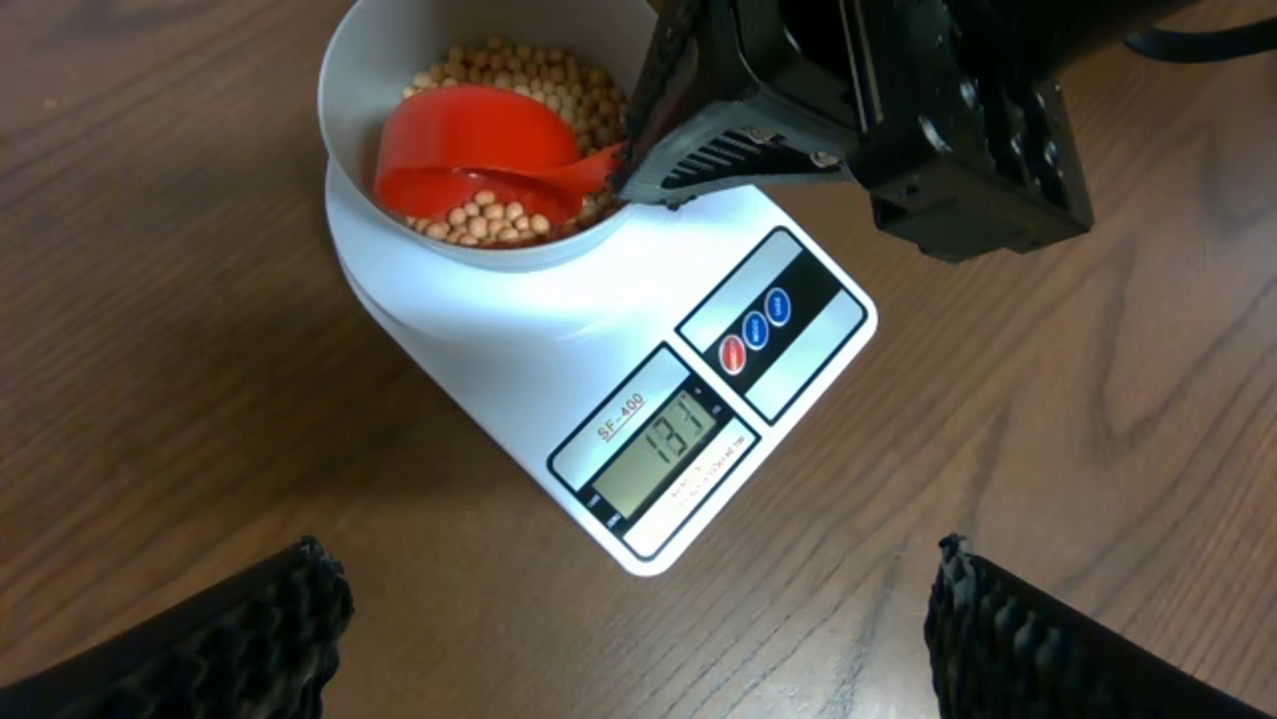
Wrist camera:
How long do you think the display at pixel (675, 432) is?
Somewhere around 5.1 centimetres.

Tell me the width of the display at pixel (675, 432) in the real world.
Close to 1.9 centimetres.

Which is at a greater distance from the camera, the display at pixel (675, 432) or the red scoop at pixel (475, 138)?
It would be the display.

